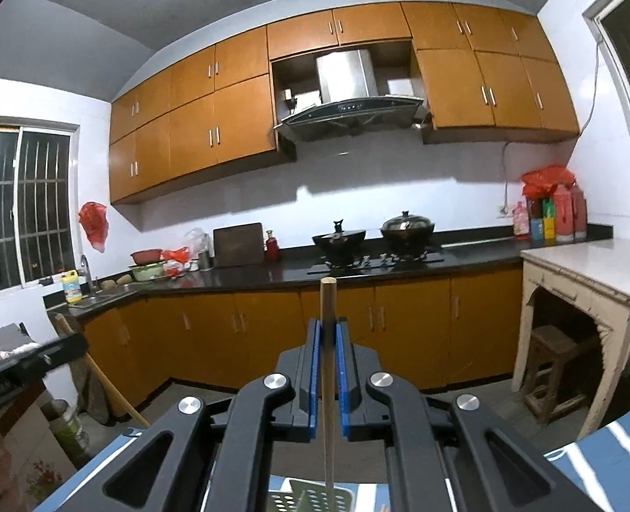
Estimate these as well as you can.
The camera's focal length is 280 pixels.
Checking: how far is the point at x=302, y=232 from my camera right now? Approximately 1968 mm
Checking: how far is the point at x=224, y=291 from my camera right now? Approximately 1526 mm
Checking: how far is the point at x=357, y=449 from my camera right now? Approximately 1068 mm
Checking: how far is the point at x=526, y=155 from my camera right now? Approximately 1506 mm
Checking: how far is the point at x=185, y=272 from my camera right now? Approximately 2065 mm
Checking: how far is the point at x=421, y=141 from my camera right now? Approximately 1694 mm
